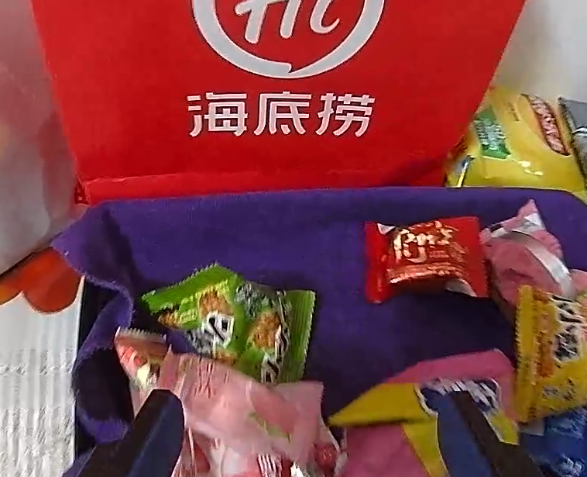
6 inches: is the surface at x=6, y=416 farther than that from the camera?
yes
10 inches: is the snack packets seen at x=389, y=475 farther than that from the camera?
no
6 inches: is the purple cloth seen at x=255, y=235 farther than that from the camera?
yes
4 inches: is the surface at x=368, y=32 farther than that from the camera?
yes
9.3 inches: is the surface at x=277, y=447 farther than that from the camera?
no
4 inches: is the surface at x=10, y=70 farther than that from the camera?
yes
